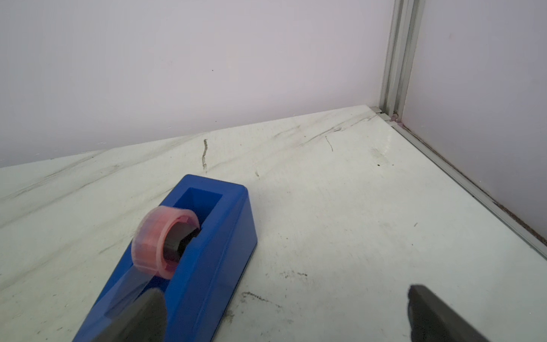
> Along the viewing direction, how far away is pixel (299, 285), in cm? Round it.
around 21cm
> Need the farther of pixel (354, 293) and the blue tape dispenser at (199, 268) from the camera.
pixel (354, 293)
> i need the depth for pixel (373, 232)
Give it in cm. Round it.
around 24cm
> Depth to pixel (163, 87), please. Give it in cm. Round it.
around 37cm
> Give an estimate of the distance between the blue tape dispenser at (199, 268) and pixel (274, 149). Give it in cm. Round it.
around 22cm
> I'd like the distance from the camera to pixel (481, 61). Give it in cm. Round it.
around 28cm
